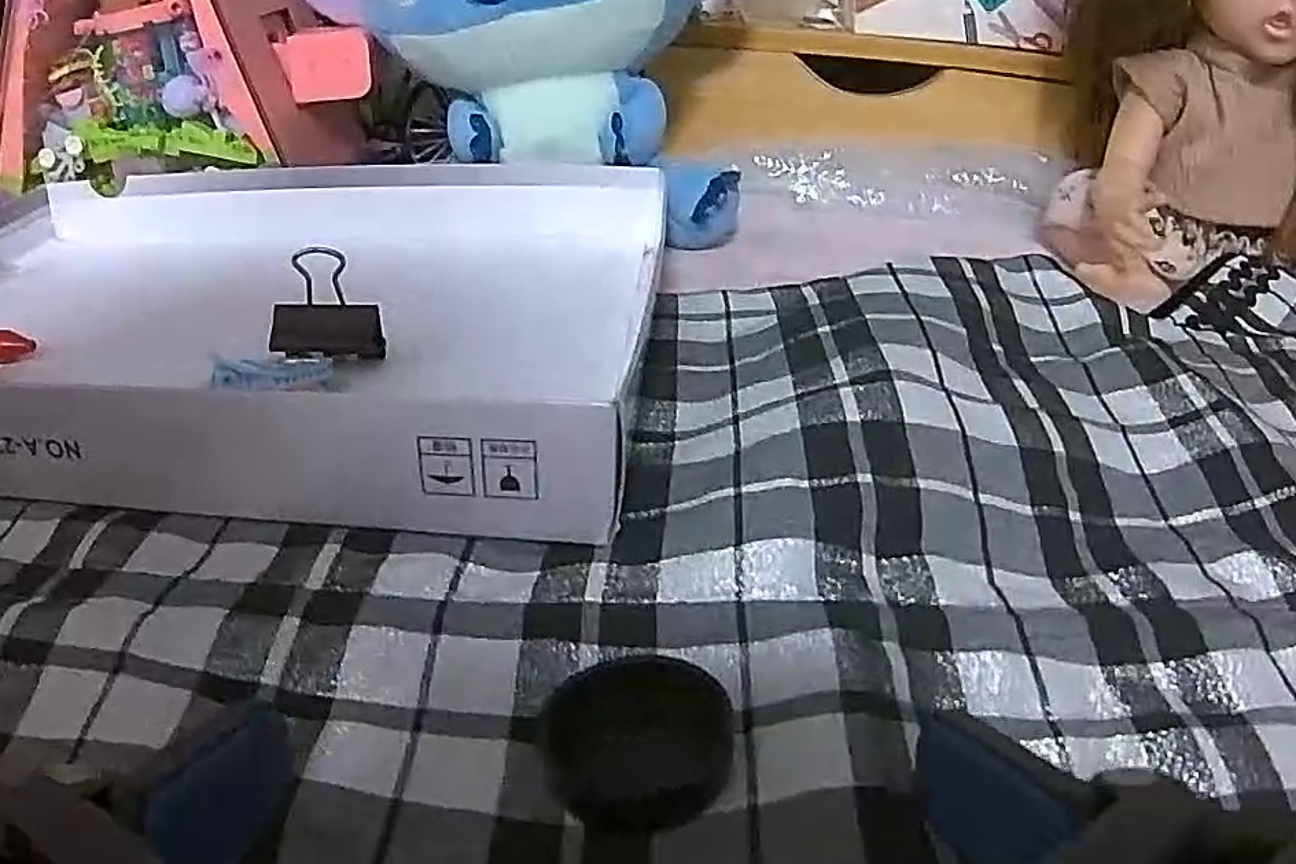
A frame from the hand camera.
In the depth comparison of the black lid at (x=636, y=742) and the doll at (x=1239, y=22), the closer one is the black lid.
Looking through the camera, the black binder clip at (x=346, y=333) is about 30 cm away.
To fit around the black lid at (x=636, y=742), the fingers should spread 3 cm.
